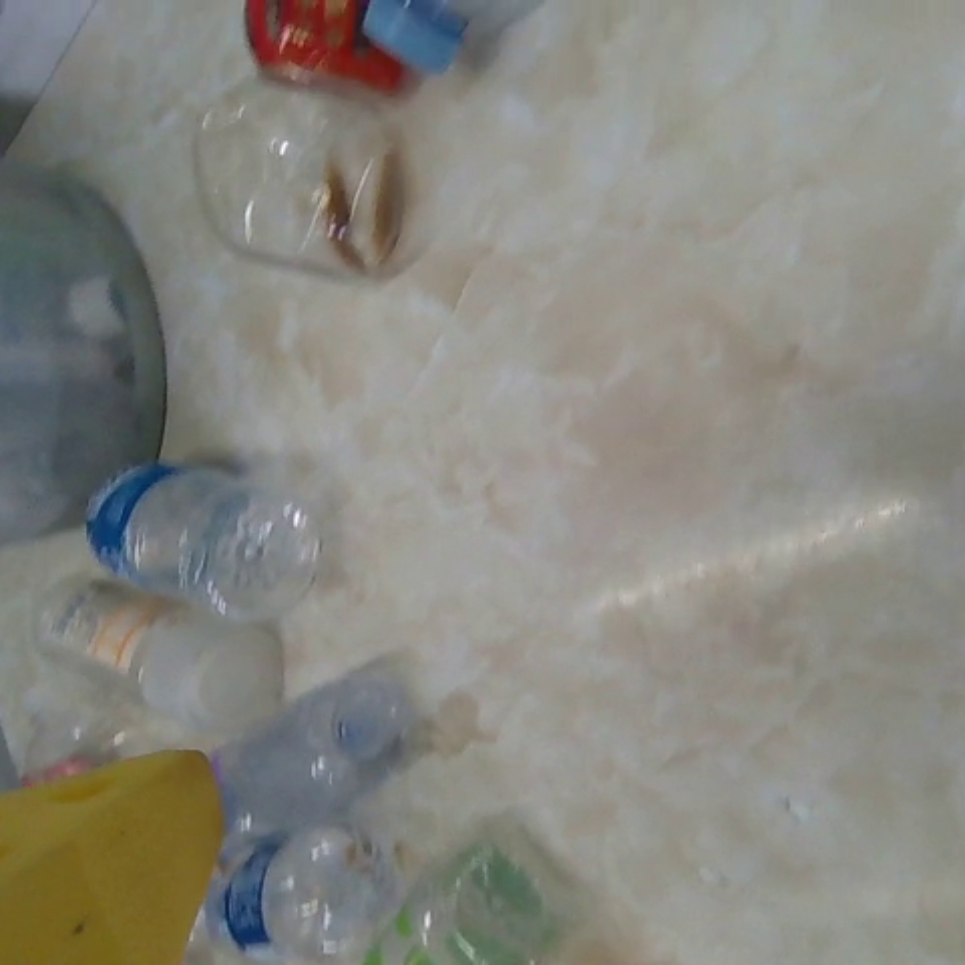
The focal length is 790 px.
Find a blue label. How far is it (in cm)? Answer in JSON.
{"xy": [111, 507], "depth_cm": 37.5}
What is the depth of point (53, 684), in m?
0.578
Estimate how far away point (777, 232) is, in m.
0.249
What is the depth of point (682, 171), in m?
0.262
